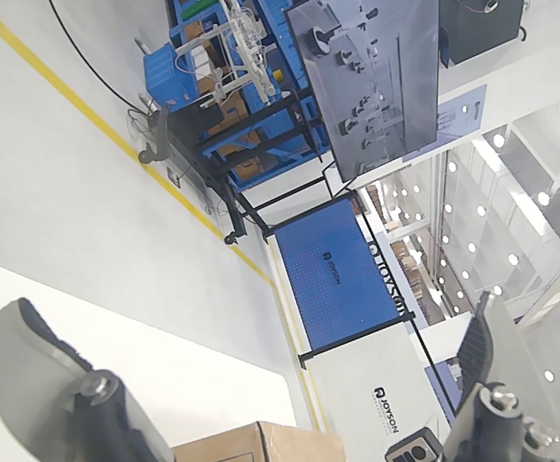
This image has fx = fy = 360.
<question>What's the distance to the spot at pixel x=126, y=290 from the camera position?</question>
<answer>I'd estimate 148.6 cm.</answer>
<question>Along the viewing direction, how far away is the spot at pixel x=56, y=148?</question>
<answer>It's roughly 152.3 cm from the lens.</answer>
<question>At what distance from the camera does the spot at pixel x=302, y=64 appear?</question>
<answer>Its depth is about 209.9 cm.</answer>
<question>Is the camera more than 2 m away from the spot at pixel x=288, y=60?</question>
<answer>Yes</answer>
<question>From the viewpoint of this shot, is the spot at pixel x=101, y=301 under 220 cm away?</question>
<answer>Yes</answer>
